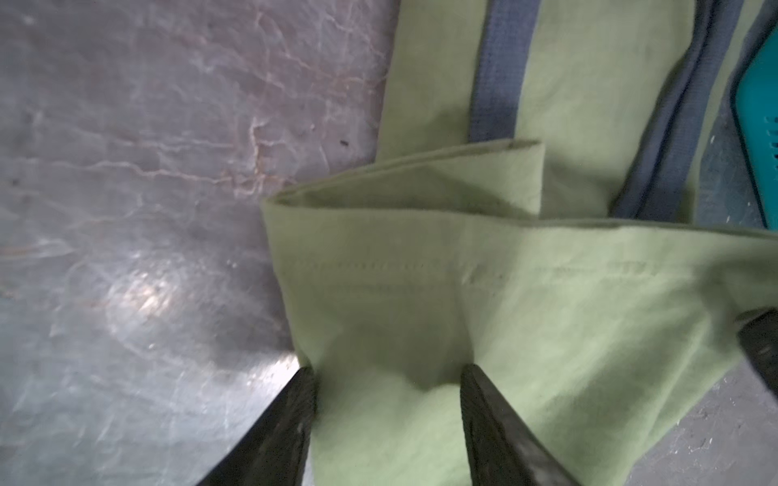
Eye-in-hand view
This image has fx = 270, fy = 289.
**How do I get my jaws over to the navy strap near (511, 15)? Need all three directions.**
Move 39 mm to the right, 107 mm up and 42 mm forward.

**Is the gripper more to the left than the green cloth near (449, 257) is?**
Yes.

**What is the up/down distance the TCP must travel in the tool frame to align with the green cloth near (449, 257)?**
Estimate: 42 mm up.

